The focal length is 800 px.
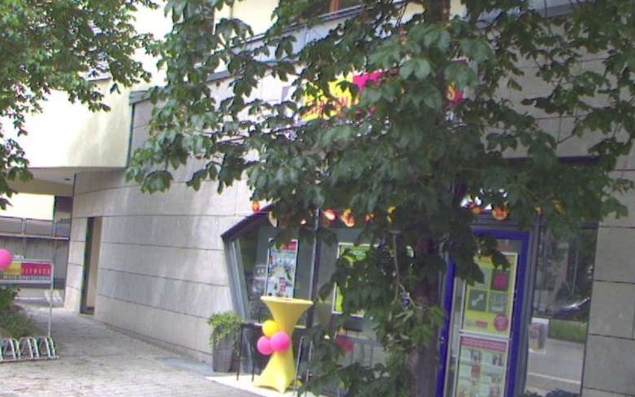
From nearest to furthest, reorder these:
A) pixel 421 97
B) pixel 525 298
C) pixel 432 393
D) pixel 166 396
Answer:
pixel 421 97, pixel 432 393, pixel 525 298, pixel 166 396

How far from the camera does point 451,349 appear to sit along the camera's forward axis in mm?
8672

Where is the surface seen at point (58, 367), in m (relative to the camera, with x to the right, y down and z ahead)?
(-3.35, 2.09, 10.11)

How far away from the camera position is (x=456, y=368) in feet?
31.1

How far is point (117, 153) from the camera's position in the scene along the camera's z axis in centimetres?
1523

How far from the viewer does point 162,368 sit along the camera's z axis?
10.8 metres

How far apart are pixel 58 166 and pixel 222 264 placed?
243 inches

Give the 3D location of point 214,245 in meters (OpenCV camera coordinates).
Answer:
(-1.55, 0.69, 12.05)

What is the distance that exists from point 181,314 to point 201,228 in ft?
4.54

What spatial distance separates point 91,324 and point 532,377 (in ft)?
31.7

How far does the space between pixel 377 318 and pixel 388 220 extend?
69 centimetres

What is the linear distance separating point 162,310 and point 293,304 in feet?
13.1

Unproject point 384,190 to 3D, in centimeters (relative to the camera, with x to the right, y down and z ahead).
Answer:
(42, -4, 517)

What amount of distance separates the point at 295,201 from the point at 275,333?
4.13m

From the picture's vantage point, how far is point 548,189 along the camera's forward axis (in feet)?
17.9

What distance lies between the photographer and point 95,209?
1663 cm

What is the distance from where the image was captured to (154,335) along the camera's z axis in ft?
43.4

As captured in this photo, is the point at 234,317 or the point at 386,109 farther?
the point at 234,317

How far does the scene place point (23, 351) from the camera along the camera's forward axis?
35.0ft

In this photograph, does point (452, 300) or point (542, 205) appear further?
point (452, 300)

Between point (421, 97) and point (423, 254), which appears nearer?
point (421, 97)

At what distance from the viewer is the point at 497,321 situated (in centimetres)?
859

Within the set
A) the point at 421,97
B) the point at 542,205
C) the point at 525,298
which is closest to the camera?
the point at 421,97
